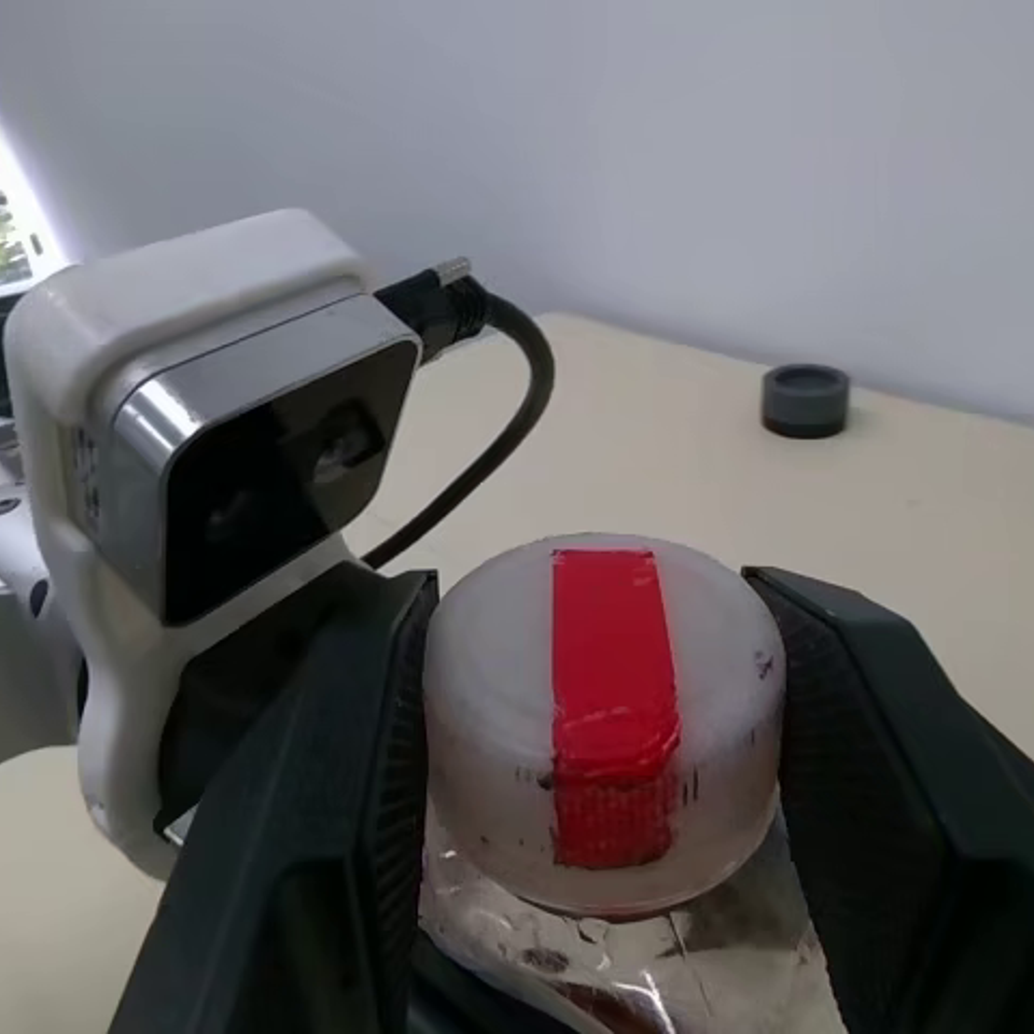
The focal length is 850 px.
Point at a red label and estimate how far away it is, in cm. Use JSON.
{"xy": [617, 731], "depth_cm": 7.5}
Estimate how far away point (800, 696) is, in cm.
8.1
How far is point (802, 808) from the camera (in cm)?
8.0
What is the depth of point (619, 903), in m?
0.082
